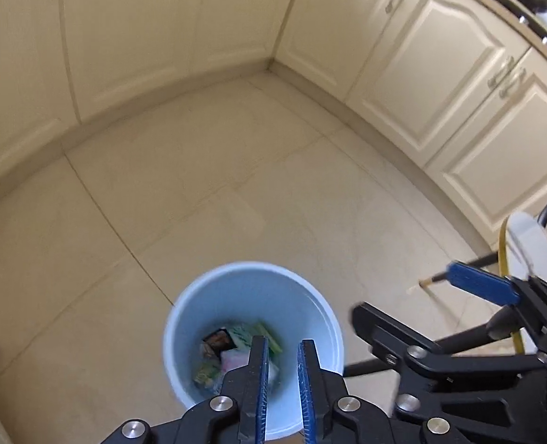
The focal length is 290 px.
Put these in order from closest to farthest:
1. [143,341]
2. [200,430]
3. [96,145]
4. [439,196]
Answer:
[200,430], [143,341], [96,145], [439,196]

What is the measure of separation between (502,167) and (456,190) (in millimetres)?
226

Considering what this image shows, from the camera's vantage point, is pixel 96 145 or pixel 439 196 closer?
pixel 96 145

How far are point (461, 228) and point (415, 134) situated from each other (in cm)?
41.1

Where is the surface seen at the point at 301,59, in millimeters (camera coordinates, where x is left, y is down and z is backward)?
(-117, -715, -1192)

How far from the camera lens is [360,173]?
104.7 centimetres

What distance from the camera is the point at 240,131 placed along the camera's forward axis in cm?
99.8

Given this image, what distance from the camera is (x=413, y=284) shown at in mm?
873

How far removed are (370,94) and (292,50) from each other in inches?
15.97

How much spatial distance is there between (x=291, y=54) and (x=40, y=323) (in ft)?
4.40

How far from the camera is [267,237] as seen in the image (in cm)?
81.8

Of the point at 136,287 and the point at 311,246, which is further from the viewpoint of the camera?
the point at 311,246

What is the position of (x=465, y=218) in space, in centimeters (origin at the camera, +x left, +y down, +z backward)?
(-75.9, -3.8, -104.1)

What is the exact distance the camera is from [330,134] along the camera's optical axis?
3.642 feet

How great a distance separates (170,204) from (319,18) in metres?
0.91

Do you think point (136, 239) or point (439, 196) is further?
point (439, 196)

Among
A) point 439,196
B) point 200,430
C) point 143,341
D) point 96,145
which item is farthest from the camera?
point 439,196

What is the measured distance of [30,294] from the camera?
56.1cm

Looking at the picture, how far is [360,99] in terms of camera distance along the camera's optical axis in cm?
112.6

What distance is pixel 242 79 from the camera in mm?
1160

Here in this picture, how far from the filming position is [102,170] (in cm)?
78.8

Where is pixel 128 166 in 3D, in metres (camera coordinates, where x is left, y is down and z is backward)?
(0.423, -0.175, -0.818)

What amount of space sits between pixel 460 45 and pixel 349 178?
0.63 meters
